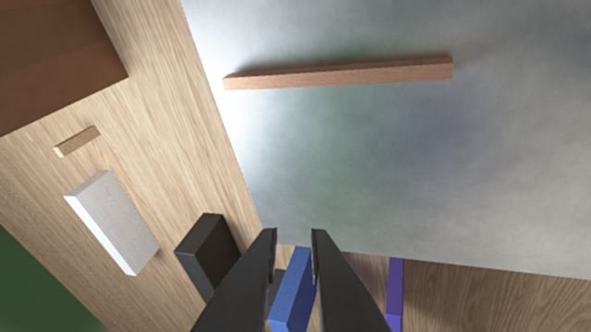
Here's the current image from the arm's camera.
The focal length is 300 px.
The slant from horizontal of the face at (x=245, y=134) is 0 degrees.
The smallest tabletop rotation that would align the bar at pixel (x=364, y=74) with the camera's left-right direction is 10 degrees.
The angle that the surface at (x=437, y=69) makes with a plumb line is 89 degrees.
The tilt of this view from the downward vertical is 40 degrees.
